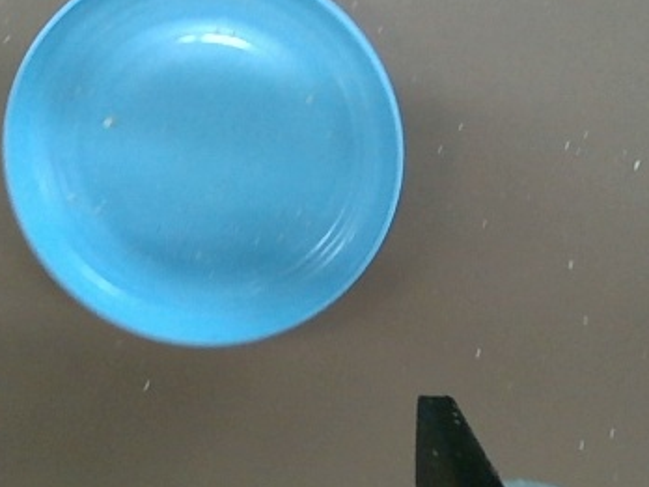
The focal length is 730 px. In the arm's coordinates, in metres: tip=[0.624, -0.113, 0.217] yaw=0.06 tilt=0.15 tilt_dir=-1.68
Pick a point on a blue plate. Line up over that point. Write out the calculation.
Blue plate: at (204, 174)
Where the gripper would land: (243, 161)
Offset right in the image: about -0.021 m
Offset up in the image: about -0.007 m
Image right, in the arm's axes = (cos(yaw), sin(yaw)) = (cos(0.06), sin(0.06)) = (0.998, 0.060)
Image up, in the arm's axes = (-sin(yaw), cos(yaw)) = (-0.060, 0.998)
Move = offset right * image right + offset up * image up = -0.021 * (0.998, 0.060) + (-0.007) * (-0.060, 0.998) = (-0.021, -0.008) m
Target = tip + move = (0.624, -0.113) + (-0.021, -0.008) = (0.603, -0.121) m
Distance to move = sqrt((-0.021)^2 + (-0.008)^2) = 0.022 m
Lined up already (within 0.02 m)? 0.022 >= 0.02, so no
